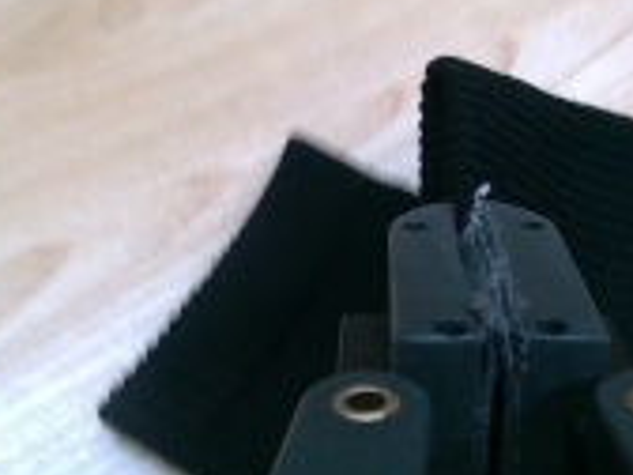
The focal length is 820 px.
distance from camera to the spot at pixel (x=231, y=163)?
0.184 meters or so.
From the camera's viewpoint, is the spot at pixel (x=43, y=458) closer in than the spot at pixel (x=348, y=194)? Write 1 for yes and 0 for no.
1
Please tell me the depth of the spot at pixel (x=427, y=24) as seen from the camera.
About 0.206 meters from the camera.
What's the z-distance of the spot at pixel (x=374, y=284) from the camera?
0.167 meters.
What is the depth value of the spot at pixel (x=141, y=292)?
About 0.169 meters from the camera.
What's the distance to the spot at pixel (x=239, y=393) from the camera position?
Somewhere near 0.151 meters.
